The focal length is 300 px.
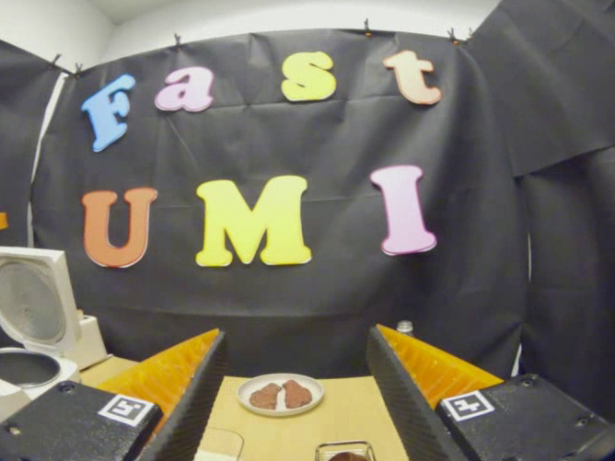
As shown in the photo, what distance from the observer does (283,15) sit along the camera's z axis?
128.5cm

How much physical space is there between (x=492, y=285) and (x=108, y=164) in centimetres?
140.9

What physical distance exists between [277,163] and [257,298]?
475mm

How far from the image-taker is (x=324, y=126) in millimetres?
911

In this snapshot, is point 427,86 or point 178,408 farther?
point 427,86

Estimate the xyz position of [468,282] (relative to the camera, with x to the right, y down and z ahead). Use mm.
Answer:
(508, 190, 826)

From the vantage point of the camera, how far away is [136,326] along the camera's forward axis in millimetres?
816

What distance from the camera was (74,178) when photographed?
0.850 m

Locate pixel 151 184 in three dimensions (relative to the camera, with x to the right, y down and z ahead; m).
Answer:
(-0.522, -0.170, 0.884)

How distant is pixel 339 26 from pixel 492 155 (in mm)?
859

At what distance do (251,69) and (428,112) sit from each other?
0.658 meters

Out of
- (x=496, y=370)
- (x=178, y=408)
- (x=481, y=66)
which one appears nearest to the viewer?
(x=178, y=408)

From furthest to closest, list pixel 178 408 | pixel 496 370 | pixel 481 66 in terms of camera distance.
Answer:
pixel 481 66 → pixel 496 370 → pixel 178 408

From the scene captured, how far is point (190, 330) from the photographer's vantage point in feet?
2.711

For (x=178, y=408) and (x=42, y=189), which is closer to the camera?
(x=178, y=408)

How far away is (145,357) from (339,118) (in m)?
1.128

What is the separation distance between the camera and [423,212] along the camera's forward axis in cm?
84.7

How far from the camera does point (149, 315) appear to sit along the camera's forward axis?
0.826 m

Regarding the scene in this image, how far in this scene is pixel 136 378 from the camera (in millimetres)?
89

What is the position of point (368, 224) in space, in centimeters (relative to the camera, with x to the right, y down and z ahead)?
(18.0, -2.0, 86.0)

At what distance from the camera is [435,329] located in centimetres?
82.2

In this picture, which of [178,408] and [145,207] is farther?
[145,207]

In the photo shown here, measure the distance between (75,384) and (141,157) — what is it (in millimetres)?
1027
